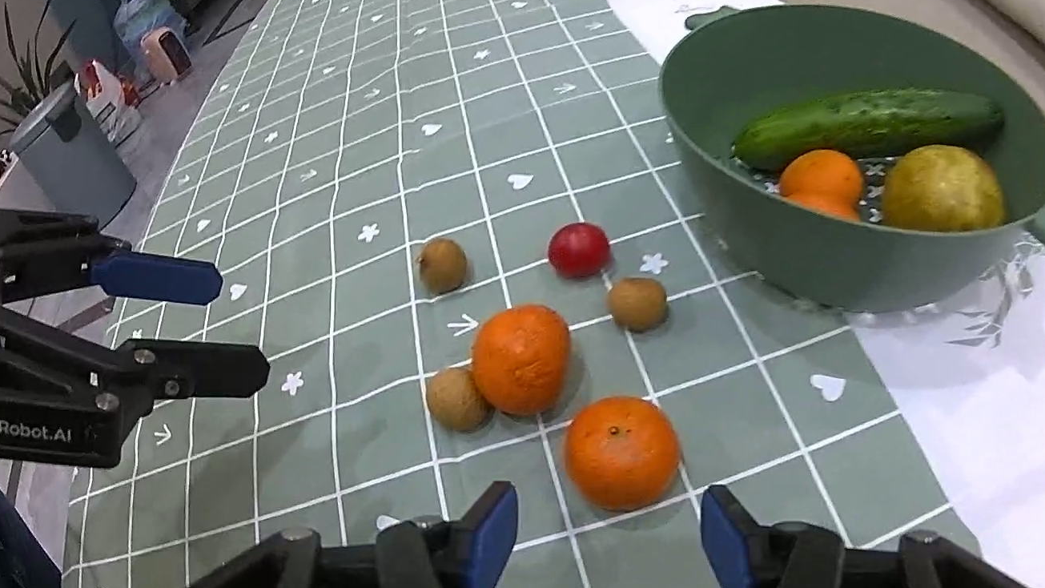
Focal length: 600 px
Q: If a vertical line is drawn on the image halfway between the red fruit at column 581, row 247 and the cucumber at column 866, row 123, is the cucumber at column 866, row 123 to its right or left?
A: Right
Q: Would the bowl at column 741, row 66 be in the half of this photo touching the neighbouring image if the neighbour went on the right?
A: Yes
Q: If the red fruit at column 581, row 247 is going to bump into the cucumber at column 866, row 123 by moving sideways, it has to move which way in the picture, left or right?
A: Right
